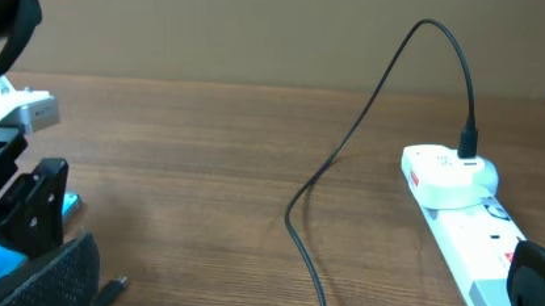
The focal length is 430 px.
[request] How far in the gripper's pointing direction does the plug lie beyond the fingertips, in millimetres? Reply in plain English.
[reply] 150 mm forward.
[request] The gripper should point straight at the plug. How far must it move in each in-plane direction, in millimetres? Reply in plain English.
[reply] Move 138 mm left and 178 mm down to align with the plug.
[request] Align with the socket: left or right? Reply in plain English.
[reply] Right, as far as I can tell.
